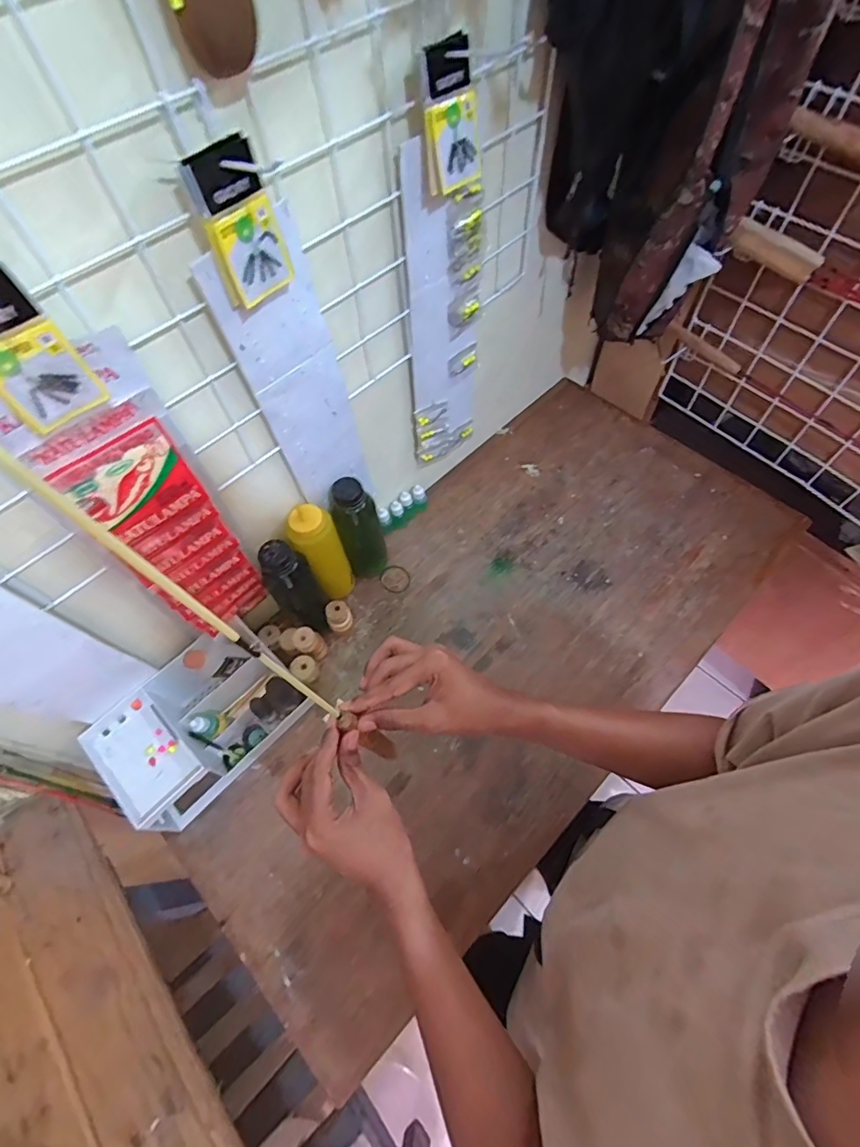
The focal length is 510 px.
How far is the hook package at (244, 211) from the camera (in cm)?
37.4
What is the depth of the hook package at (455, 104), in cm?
43.9
